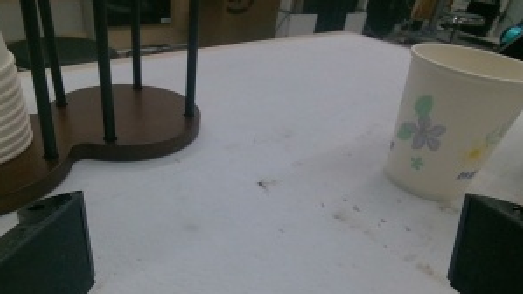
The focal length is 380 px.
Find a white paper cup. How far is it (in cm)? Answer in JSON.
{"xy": [471, 86], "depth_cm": 19.5}
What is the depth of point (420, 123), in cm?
22.3
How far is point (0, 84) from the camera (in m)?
0.186
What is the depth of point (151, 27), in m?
2.582
